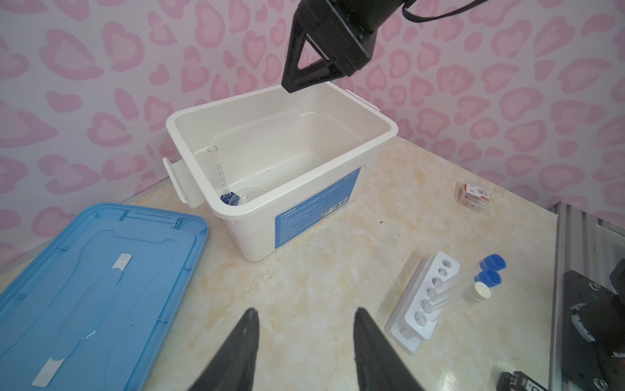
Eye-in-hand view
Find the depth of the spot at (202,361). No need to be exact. 29 cm.
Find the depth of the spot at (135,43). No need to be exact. 37 cm.
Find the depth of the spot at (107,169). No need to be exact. 42 cm.
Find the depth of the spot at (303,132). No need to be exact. 54 cm.
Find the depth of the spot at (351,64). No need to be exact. 18 cm.
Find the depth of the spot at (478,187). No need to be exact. 51 cm.
